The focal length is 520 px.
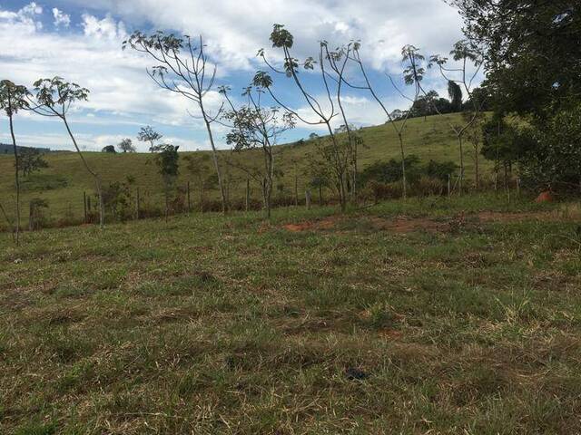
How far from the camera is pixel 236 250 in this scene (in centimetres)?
1006

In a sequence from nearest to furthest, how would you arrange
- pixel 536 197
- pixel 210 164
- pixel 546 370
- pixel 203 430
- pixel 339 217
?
pixel 203 430
pixel 546 370
pixel 339 217
pixel 536 197
pixel 210 164

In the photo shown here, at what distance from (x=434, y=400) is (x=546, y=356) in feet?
3.98

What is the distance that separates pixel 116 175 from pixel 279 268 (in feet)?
140

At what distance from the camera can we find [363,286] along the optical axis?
651 cm

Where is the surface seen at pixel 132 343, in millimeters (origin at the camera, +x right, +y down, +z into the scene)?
(-1398, 1116, 4578)

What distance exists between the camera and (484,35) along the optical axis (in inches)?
443

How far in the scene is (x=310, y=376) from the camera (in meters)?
3.83

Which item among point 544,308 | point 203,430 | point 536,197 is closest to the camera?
point 203,430

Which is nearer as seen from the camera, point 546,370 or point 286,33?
point 546,370

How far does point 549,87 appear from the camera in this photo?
1238cm

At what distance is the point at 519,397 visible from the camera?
3408mm

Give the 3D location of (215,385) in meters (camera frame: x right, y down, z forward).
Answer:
(-0.55, 1.23, 3.76)

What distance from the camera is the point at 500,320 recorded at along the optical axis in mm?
5023

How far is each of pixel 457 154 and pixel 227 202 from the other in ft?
74.2

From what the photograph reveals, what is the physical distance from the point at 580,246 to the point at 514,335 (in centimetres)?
493

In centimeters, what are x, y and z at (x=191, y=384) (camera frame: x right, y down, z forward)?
(-73, 123, 379)

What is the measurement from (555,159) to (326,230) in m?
5.29

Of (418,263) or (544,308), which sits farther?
(418,263)

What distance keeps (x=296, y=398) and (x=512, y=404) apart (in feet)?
4.60

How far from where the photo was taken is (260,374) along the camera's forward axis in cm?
391

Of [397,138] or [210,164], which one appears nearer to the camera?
[210,164]

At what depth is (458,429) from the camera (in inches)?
122
